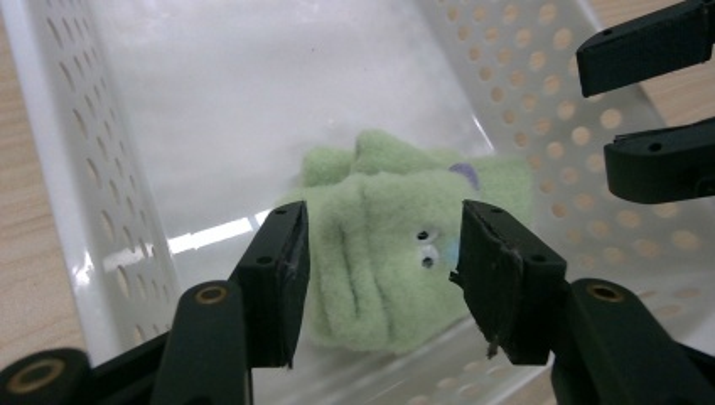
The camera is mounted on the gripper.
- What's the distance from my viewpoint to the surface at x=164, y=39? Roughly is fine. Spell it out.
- Nineteen centimetres
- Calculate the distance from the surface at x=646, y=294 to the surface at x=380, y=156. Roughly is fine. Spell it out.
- Thirteen centimetres
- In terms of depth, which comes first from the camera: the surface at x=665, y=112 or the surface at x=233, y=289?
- The surface at x=233, y=289
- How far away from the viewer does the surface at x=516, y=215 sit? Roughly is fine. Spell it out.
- Seventeen centimetres
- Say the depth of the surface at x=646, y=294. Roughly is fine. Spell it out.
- Sixteen centimetres
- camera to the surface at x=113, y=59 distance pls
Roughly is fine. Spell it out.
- Eighteen centimetres
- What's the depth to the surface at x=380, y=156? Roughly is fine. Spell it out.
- Fifteen centimetres
